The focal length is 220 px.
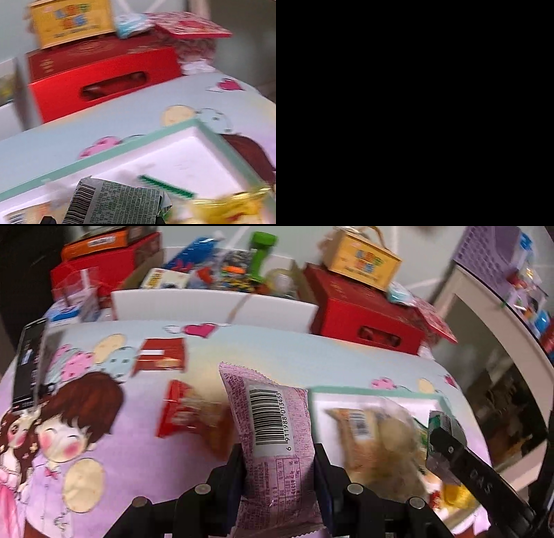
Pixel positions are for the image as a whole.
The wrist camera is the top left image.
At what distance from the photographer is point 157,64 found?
0.483m

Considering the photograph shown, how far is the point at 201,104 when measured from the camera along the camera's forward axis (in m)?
0.348

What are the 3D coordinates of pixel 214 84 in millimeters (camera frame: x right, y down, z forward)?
(147, -58, 404)

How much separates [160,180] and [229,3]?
888mm

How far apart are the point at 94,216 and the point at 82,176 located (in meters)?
0.149

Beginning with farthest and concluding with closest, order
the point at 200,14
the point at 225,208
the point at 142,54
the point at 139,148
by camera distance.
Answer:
1. the point at 200,14
2. the point at 142,54
3. the point at 139,148
4. the point at 225,208

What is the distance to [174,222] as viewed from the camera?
169mm

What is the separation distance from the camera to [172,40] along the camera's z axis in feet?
1.771

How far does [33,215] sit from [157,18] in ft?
1.850

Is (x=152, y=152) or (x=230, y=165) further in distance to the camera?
(x=152, y=152)

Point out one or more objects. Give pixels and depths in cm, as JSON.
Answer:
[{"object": "white tray", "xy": [200, 140], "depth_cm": 28.4}, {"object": "yellow carry box", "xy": [71, 17], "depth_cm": 50.9}]

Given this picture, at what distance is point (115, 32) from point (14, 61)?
304 millimetres

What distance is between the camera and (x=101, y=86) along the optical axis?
44.4 cm

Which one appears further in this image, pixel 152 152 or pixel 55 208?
pixel 152 152

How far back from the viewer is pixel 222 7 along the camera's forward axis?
32.01 inches

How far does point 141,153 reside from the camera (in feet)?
0.882

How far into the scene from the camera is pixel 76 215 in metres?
0.102

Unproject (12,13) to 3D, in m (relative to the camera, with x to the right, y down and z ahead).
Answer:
(-0.330, -0.302, 0.509)
